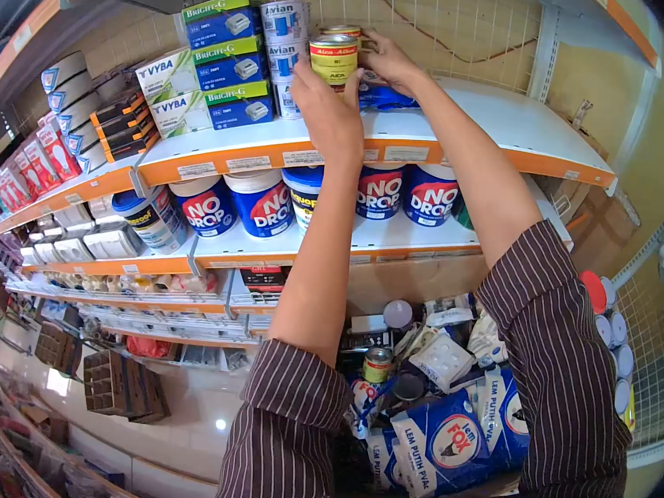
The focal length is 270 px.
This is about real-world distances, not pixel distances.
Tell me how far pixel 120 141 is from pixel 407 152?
0.432 metres

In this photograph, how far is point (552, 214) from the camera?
54.5 centimetres

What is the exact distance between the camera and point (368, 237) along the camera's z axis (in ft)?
1.641

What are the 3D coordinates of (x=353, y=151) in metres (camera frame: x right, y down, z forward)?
(0.022, -0.097, 0.254)

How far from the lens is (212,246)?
492 mm

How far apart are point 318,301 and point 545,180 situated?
806 millimetres

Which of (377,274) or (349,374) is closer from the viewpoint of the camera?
(377,274)

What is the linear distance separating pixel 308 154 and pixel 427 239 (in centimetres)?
28.4

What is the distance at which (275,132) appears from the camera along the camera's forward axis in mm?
337

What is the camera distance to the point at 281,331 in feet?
0.612

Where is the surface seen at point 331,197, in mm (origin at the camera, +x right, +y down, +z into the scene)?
(0, -48, 246)

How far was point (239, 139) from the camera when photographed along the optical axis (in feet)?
1.079

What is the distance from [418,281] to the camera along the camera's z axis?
0.507 m

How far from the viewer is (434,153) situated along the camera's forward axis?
0.309 m

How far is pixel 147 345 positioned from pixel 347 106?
1372 millimetres

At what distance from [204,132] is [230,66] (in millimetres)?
114

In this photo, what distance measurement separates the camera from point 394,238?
0.493m

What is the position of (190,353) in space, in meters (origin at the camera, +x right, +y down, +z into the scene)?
(-0.756, 0.564, 1.221)

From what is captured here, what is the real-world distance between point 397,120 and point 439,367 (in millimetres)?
437
